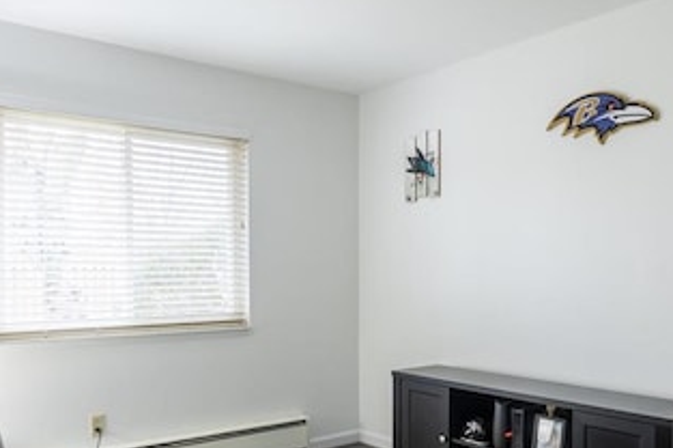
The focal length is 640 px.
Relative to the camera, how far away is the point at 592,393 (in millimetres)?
3051

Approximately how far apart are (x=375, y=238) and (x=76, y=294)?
205 cm

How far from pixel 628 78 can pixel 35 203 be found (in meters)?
3.02

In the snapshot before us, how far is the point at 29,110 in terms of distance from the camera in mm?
3290

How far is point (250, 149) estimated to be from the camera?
162 inches

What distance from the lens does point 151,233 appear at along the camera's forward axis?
3.71 m

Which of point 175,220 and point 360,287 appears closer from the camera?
point 175,220

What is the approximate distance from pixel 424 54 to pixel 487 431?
2.18 metres

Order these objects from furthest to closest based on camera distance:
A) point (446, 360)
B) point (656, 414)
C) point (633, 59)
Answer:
point (446, 360)
point (633, 59)
point (656, 414)

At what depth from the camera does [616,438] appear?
2.68m

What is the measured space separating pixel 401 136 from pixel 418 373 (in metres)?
1.62

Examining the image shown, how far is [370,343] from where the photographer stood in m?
4.53

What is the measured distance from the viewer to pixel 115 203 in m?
3.57

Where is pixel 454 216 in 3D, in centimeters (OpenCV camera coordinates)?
(72, -3, 403)

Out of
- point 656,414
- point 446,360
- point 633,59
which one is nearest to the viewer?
point 656,414

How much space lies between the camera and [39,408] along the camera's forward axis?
10.5ft

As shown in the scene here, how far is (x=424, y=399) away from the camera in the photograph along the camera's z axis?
354cm

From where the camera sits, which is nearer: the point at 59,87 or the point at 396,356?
the point at 59,87

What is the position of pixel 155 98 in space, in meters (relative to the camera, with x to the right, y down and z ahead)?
(-1.04, -0.71, 3.75)

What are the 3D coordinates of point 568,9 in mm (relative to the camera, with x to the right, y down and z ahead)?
(1117, -1017, 3311)

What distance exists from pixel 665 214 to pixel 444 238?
1326 millimetres

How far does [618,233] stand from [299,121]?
212cm

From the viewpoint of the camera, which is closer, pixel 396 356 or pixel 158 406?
pixel 158 406
